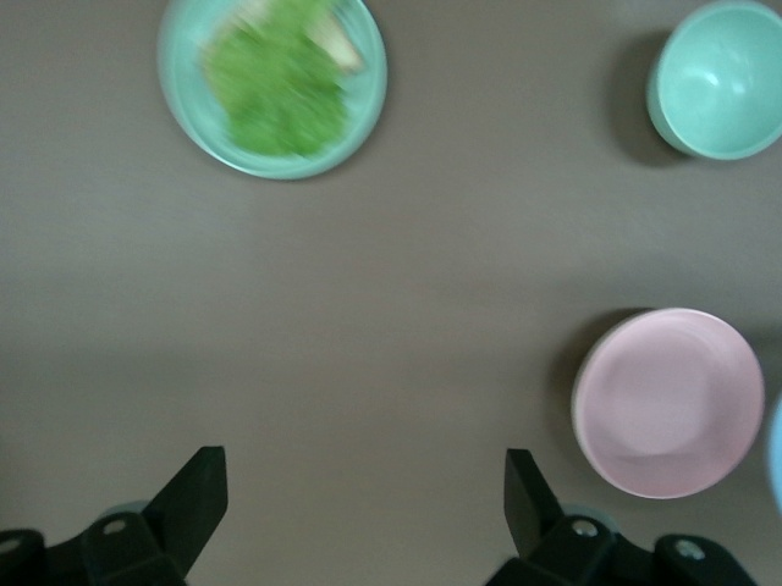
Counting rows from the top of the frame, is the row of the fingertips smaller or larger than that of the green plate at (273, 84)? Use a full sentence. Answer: The row number is larger for the fingertips.
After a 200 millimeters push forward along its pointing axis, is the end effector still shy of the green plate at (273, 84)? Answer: Yes.
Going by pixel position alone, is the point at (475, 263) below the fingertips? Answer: No.
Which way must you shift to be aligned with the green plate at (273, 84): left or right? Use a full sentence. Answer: The green plate at (273, 84) is positioned to the gripper's left.
